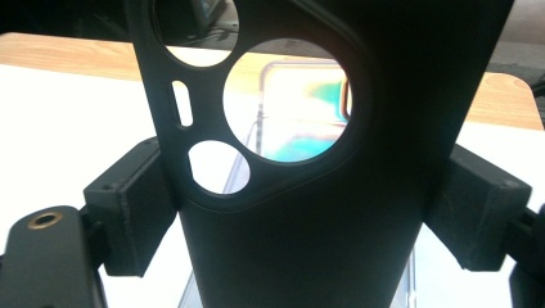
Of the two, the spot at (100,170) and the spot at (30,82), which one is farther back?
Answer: spot at (30,82)
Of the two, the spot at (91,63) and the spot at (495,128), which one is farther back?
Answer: spot at (91,63)
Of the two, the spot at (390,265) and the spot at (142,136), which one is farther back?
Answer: spot at (142,136)
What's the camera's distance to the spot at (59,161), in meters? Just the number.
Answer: 0.282
